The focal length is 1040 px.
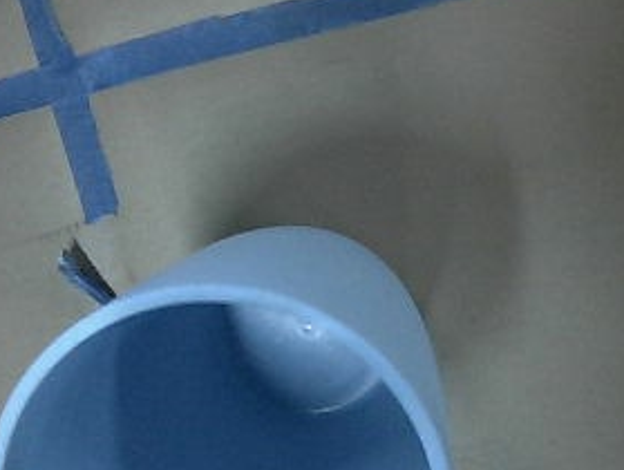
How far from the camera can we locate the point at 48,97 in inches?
10.66

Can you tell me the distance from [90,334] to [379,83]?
0.116m

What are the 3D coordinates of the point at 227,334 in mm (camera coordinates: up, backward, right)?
(-26, -275, -22)

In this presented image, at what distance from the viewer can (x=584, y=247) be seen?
0.260 meters

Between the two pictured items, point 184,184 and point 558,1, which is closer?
point 558,1

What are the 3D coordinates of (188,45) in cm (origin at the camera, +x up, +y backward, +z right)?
(4.8, -26.3, -3.1)

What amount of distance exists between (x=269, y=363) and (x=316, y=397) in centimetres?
1.5

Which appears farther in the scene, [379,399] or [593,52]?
[379,399]

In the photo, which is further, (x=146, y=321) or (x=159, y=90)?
(x=159, y=90)

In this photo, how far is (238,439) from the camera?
0.266 meters

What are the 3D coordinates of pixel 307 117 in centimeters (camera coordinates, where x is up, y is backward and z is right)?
(3.0, -26.3, -0.1)

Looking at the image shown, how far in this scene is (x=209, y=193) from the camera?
0.887ft

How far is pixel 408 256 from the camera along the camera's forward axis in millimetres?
267

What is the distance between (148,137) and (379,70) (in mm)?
62

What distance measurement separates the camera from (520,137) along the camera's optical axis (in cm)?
25.7

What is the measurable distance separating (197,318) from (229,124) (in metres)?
0.050

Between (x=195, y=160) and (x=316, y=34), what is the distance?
4.5 cm

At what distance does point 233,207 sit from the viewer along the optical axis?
0.887 feet

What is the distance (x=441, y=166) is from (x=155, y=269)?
80 millimetres

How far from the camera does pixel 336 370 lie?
0.274 m

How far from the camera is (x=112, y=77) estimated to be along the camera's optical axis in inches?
10.53
